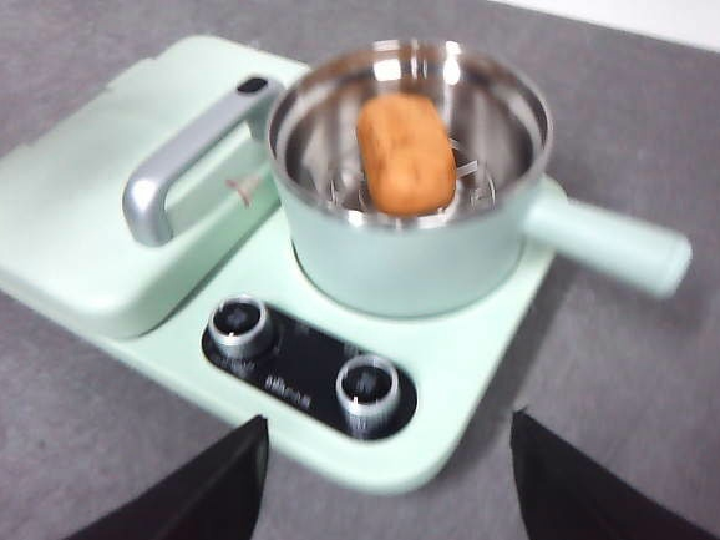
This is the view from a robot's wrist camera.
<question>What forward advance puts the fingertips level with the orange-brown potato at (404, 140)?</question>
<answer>8.3 in along the approach axis.</answer>
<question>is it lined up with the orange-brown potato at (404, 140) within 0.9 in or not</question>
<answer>No</answer>
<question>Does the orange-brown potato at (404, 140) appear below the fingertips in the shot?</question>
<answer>No.</answer>
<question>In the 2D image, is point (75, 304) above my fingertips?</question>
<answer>Yes.</answer>
